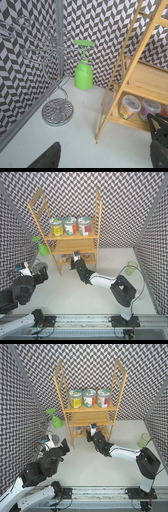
- sensor-to-orange tub at column 130, row 104 distance: 30.7 cm
- sensor-to-pixel column 74, row 122 distance: 48.4 cm
- sensor-to-pixel column 95, row 45 distance: 58.1 cm
- sensor-to-pixel column 86, row 88 distance: 42.0 cm
- sensor-to-pixel column 156, row 39 distance: 46.0 cm
- sensor-to-pixel column 55, row 9 distance: 52.7 cm
- camera-to-pixel column 129, row 157 distance: 38.5 cm
- range to pixel column 110, row 56: 58.7 cm
